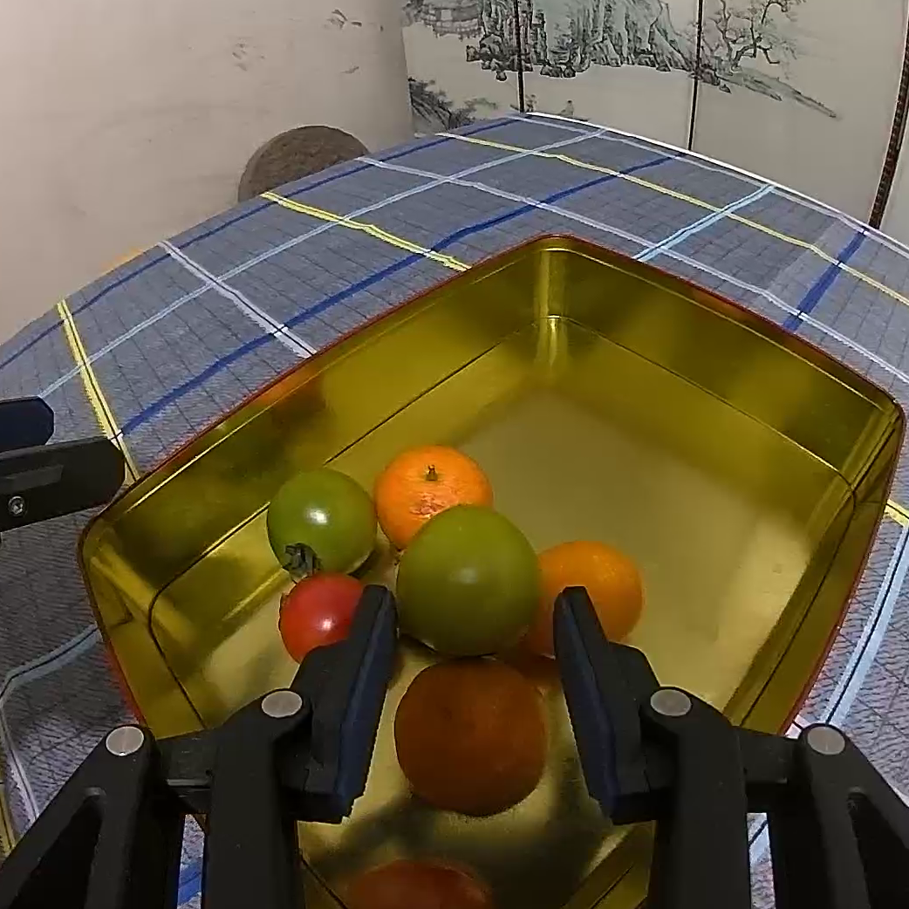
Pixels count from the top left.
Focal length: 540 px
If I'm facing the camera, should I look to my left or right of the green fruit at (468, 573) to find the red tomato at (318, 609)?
right
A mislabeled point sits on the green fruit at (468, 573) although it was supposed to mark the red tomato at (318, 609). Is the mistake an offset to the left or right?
right
